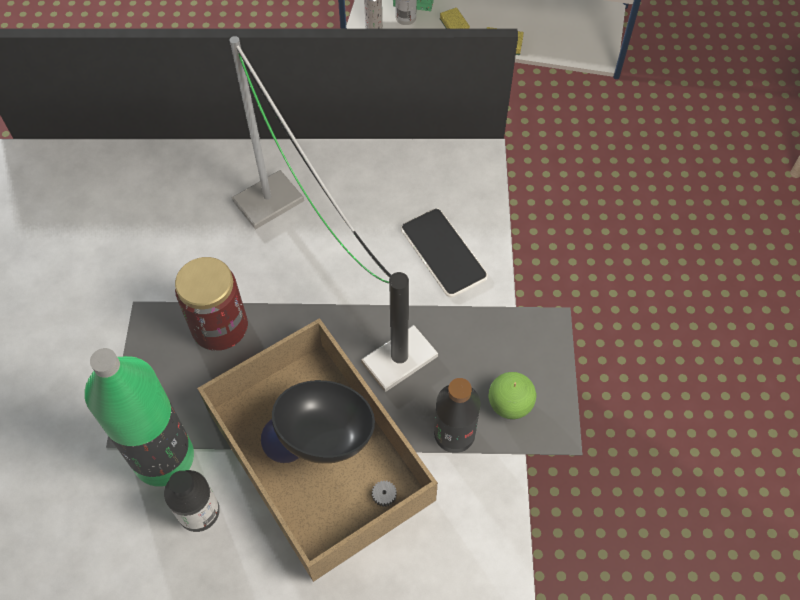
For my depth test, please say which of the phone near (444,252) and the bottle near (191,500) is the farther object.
The phone
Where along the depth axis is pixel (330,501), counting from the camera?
1.32 metres
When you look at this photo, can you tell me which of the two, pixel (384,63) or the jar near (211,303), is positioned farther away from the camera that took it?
Pixel (384,63)
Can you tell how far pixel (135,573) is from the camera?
1.27 metres
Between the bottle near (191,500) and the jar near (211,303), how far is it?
0.27 metres
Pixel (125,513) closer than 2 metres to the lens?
Yes
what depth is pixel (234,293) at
1.35 metres
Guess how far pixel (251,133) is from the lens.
1.42 metres
